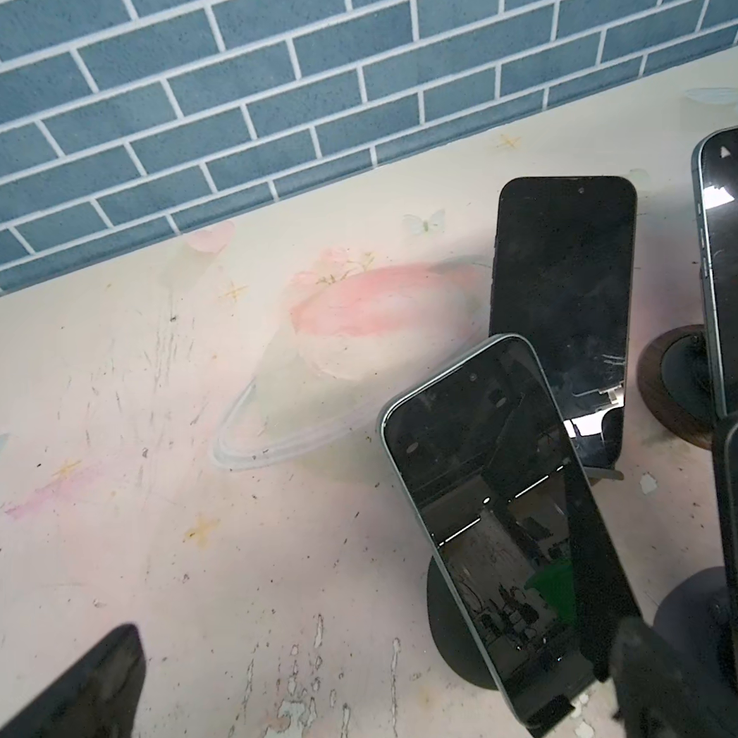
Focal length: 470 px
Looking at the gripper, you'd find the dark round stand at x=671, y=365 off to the right in this shot.
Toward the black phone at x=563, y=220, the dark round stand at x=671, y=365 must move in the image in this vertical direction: up.
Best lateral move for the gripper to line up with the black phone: right.
